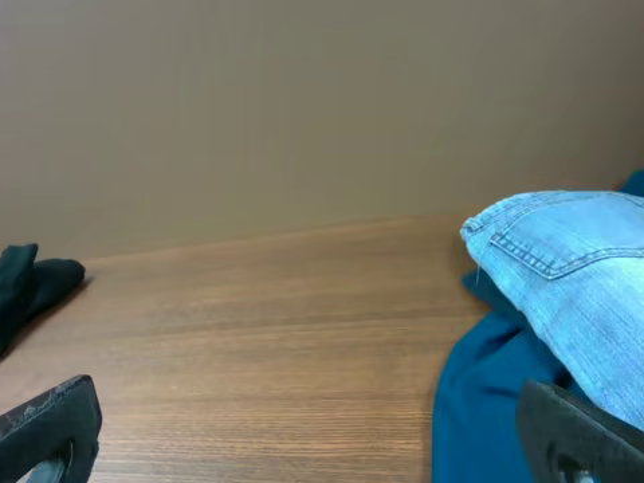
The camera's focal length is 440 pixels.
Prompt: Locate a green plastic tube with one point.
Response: not visible

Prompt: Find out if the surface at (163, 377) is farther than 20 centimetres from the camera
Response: yes

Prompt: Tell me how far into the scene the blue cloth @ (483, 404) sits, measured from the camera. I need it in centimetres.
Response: 28.3

